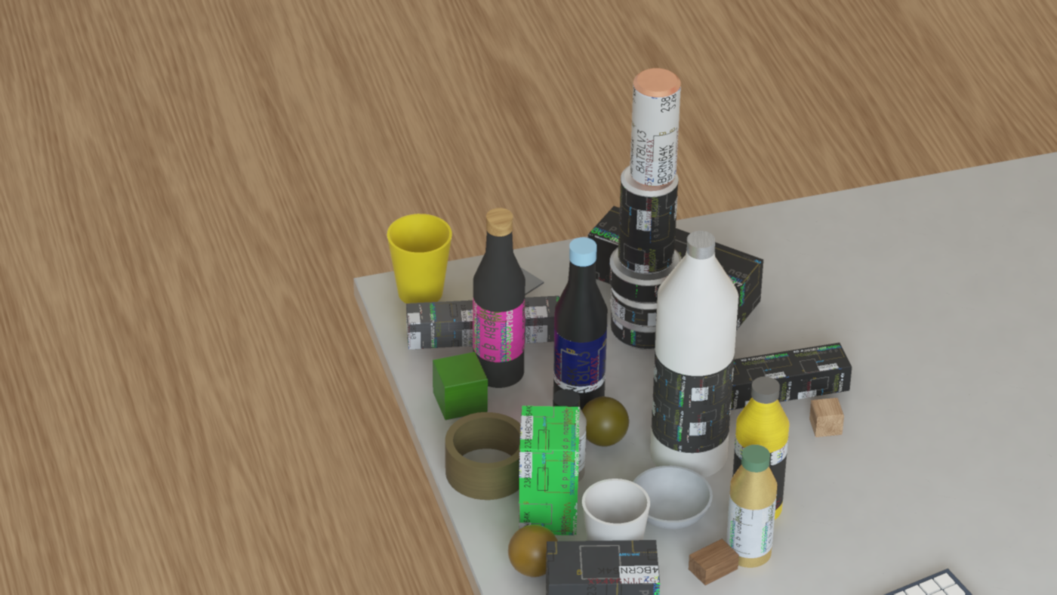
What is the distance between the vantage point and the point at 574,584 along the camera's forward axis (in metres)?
3.289

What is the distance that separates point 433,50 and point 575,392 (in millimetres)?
2400

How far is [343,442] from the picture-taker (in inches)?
195.31

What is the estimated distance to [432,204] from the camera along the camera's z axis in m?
5.436

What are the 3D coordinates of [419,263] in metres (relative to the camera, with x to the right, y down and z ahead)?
(-0.129, -0.041, 3.698)

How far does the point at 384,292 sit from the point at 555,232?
5.330ft

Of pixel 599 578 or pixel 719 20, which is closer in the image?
pixel 599 578

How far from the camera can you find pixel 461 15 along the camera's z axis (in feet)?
19.293

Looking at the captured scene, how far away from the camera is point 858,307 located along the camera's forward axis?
3761 millimetres

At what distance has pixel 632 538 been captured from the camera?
335.2 cm

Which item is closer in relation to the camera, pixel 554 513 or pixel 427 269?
pixel 554 513

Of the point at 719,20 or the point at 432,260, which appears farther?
the point at 719,20

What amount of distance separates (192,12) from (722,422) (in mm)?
2623

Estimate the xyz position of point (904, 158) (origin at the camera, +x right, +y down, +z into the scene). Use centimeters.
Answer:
(66.7, -24.7, 555.2)

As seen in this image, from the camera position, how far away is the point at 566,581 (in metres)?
3.292

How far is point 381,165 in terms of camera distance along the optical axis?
552.0cm

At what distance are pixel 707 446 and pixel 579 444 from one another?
14.5cm

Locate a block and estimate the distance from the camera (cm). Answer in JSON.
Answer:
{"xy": [826, 417], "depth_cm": 356.2}
